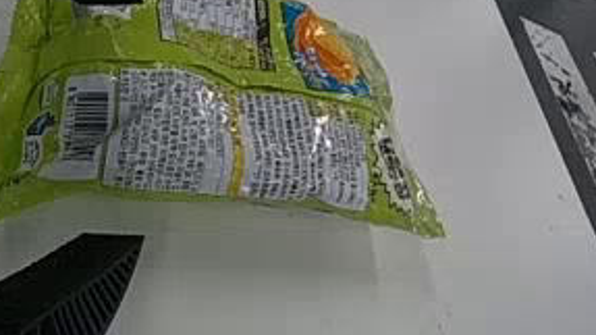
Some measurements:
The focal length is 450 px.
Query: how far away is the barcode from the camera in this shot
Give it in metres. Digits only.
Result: 0.183
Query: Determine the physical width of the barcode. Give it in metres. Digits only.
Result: 0.018
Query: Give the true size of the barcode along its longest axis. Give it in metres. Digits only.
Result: 0.027
